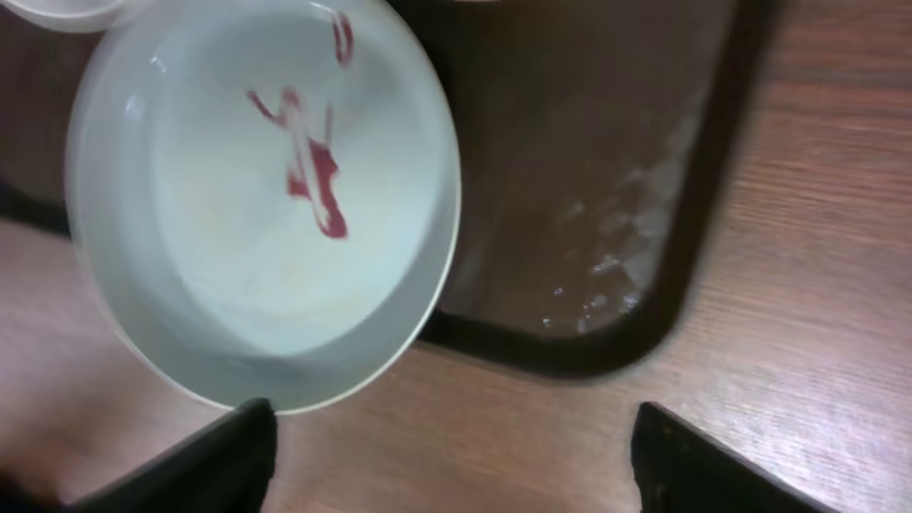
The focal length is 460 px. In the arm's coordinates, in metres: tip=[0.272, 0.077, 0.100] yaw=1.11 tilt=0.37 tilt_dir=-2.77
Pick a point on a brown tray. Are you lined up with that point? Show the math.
Brown tray: pixel (613, 187)
Going straight down, the gripper lands at: (523, 292)
Offset right in the picture ≈ 0.035 m
Offset up in the picture ≈ 0.045 m
Picture right, in the arm's axes = (cos(yaw), sin(yaw)) = (cos(1.11), sin(1.11)) = (0.445, 0.896)
Picture up, in the arm's axes = (-sin(yaw), cos(yaw)) = (-0.896, 0.445)
Move = offset right · picture right + offset up · picture up = 0.035 · (0.445, 0.896) + 0.045 · (-0.896, 0.445) = (-0.025, 0.051) m
New position = tip + move = (0.272, 0.077) + (-0.025, 0.051) = (0.247, 0.128) m
Distance to move = √((-0.025)² + 0.051²) = 0.057 m
Lined up (within 0.02 m)? 0.057 ≥ 0.02, so no
